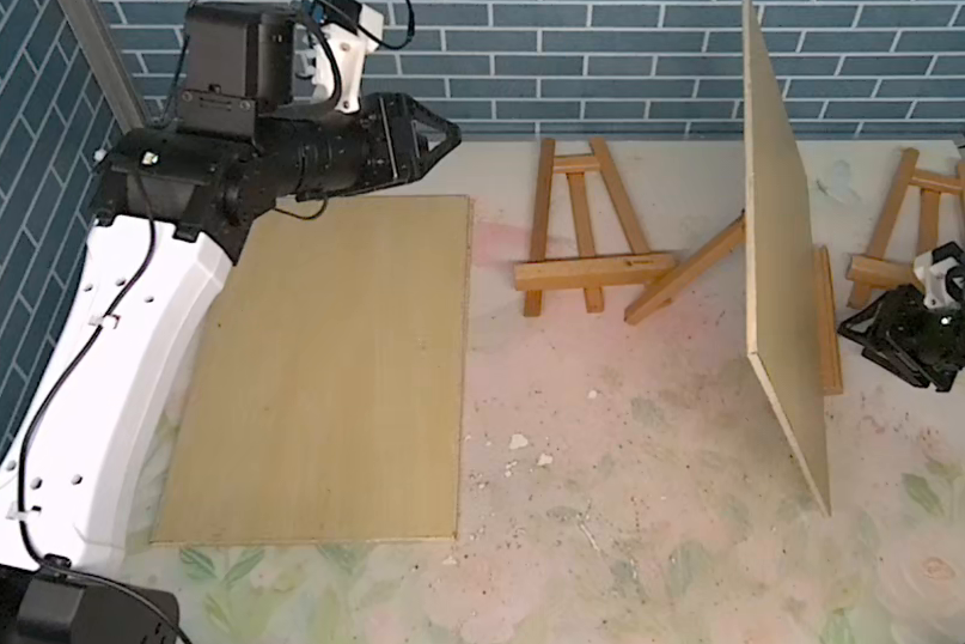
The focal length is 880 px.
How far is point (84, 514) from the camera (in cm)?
41.6
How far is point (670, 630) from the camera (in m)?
0.828
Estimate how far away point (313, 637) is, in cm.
82.8
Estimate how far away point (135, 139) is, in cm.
50.2
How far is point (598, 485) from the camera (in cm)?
91.9
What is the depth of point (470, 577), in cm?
85.9
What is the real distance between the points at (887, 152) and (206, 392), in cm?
93.2
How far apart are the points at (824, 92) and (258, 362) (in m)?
0.814
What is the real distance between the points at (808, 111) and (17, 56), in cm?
99.6
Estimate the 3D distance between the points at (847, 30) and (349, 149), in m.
0.767
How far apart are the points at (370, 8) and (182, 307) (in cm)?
28.5
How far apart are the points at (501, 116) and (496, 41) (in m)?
0.135
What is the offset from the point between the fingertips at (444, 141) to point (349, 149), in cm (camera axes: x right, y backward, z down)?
-5.6, 10.2, 1.4
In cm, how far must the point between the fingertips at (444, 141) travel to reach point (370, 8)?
12.1
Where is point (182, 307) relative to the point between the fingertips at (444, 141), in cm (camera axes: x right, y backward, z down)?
-11.7, 24.2, 11.0
